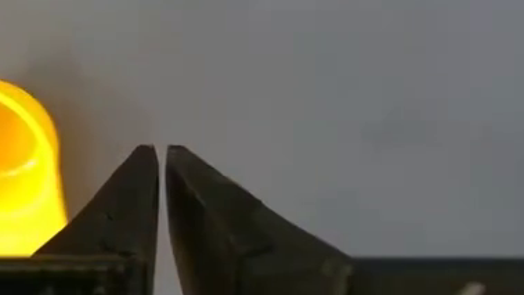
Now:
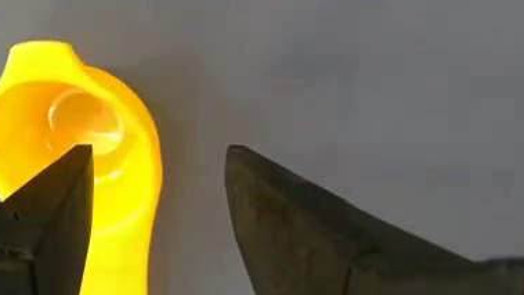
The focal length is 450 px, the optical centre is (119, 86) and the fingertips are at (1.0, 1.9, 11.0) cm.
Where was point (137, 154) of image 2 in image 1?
[41, 145]
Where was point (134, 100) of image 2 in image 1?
[29, 100]
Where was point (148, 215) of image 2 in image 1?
[55, 192]
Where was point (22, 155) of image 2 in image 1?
out of view
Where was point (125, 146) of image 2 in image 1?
[30, 140]
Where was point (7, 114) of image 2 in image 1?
out of view
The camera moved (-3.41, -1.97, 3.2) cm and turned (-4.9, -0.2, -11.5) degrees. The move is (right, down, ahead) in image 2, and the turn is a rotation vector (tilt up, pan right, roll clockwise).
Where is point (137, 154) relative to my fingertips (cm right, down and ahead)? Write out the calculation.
Match in image 1: (41, 145)
Lens distortion: small
Without the rotation = (41, 145) rotated by (4.9, 0.2, 11.5) degrees = (37, 90)
Disparity in x = 37 - 137 = -100 px
Pixels from centre = 37 - 119 = -82 px
Depth = (focal length * move right - pixels from centre * move ahead) / disparity = (450 * (-3.41) - (-82) * 3.2) / (-100) = (-1534.5 - (-262.4)) / (-100) = -1272.1 / (-100) = 12.7 cm
Right of the camera = (x - centre x) * depth / focal length = (137 - 119) * 12.7 / 450 = 0.5 cm
Down from the camera = (y - centre y) * depth / focal length = (154 - 86) * 12.7 / 450 = 1.9 cm
From the fingertips = (right, down, depth) - fingertips = (0.5, 1.9, 12.7) - (1.0, 1.9, 11.0) = (-0.5, 0.0, 1.7) cm
If I closed now, would that point be between the fingertips? no
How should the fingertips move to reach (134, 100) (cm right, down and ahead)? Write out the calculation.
Match in image 1: (29, 100)
Lens distortion: small
Without the rotation = (29, 100) rotated by (4.9, 0.2, 11.5) degrees = (33, 44)
Disparity in x = 33 - 134 = -101 px
Pixels from centre = 33 - 119 = -86 px
Depth = (focal length * move right - pixels from centre * move ahead) / disparity = (450 * (-3.41) - (-86) * 3.2) / (-101) = (-1534.5 - (-275.2)) / (-101) = -1259.3 / (-101) = 12.5 cm
Right of the camera = (x - centre x) * depth / focal length = (134 - 119) * 12.5 / 450 = 0.4 cm
Down from the camera = (y - centre y) * depth / focal length = (100 - 86) * 12.5 / 450 = 0.4 cm
From the fingertips = (right, down, depth) - fingertips = (0.4, 0.4, 12.5) - (1.0, 1.9, 11.0) = (-0.6, -1.5, 1.5) cm
If I closed now, would that point be between the fingertips? no
